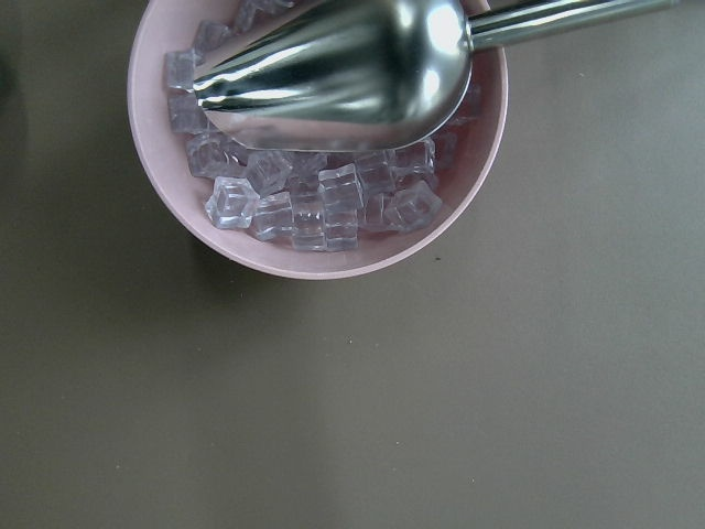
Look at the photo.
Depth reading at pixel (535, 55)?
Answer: 36.1 cm
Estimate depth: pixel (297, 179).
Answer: 30.6 cm
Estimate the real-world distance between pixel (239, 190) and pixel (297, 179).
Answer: 3.5 cm
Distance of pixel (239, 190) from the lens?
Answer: 29.7 cm
